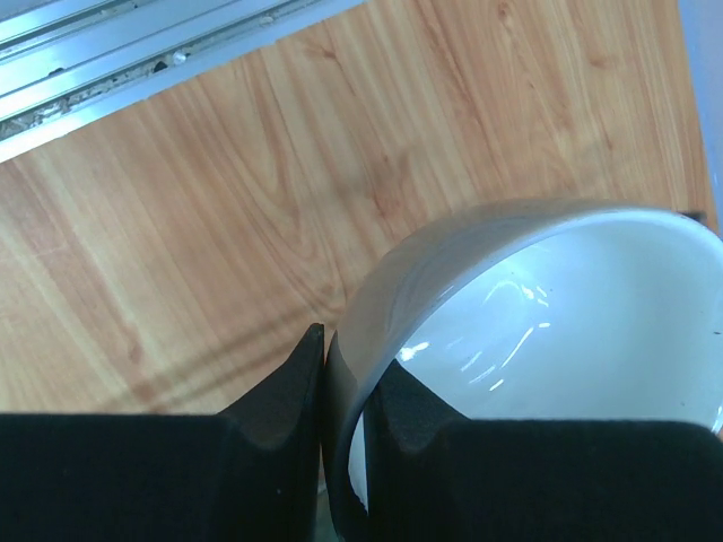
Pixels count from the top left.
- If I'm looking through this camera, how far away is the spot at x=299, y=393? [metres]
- About 0.091 m.
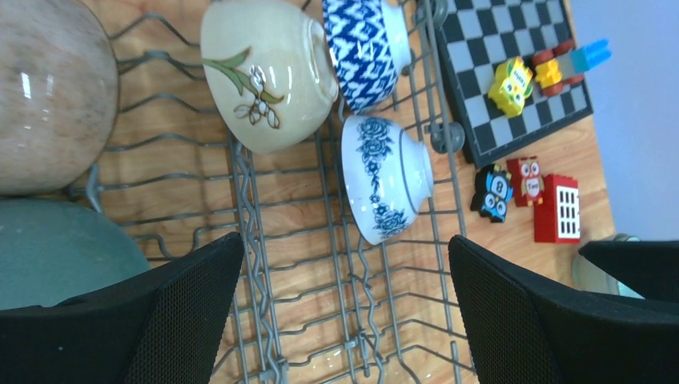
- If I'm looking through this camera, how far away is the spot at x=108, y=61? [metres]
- About 0.190 m.
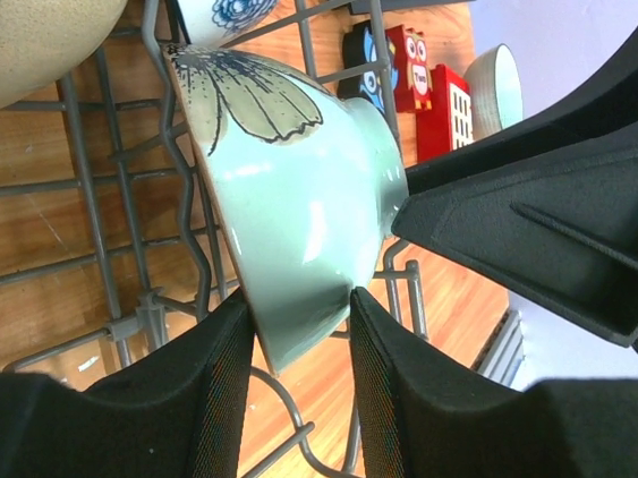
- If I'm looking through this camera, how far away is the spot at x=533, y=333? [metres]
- About 0.753 m.
